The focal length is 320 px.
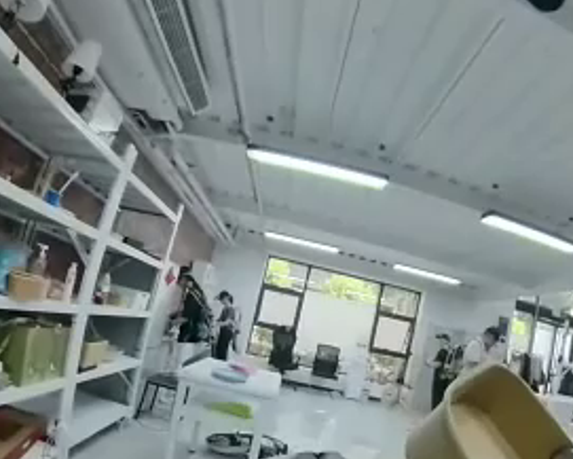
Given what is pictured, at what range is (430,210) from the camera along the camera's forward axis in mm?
3738

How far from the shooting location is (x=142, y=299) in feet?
7.868

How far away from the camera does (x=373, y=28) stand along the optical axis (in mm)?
1762

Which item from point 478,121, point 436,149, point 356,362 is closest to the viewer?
point 478,121

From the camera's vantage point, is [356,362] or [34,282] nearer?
[34,282]

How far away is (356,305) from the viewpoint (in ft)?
15.786

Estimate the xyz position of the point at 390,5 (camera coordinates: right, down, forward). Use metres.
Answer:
(0.530, -1.249, 1.580)

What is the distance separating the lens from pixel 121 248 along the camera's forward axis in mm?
1989

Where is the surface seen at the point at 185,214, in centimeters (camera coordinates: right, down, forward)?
(-149.9, -24.3, 471.8)

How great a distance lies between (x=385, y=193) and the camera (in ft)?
12.076

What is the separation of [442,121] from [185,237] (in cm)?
386.0

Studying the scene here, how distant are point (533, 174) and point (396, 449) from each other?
3.239 meters

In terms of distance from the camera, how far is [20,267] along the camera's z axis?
1194mm

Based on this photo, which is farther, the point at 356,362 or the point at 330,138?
the point at 356,362

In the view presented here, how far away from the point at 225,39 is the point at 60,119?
1.275 metres

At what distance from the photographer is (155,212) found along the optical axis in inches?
104.85

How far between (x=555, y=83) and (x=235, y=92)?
2.227 metres

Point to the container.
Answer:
(502, 438)
